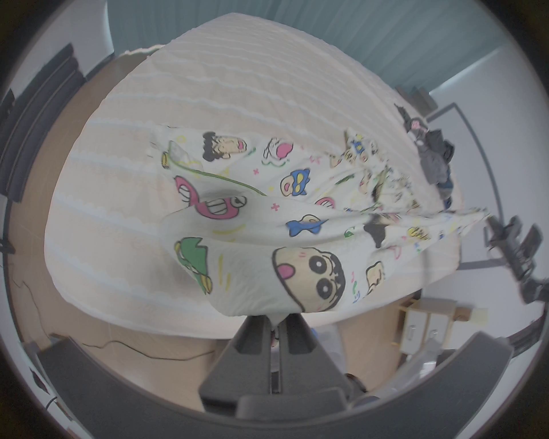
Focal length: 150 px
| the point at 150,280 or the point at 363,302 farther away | point at 363,302 |
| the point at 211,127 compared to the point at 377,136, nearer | point at 211,127 |
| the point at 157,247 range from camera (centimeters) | 14.2 |
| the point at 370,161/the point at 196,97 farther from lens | point at 370,161 |
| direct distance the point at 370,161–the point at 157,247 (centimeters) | 41.1 |
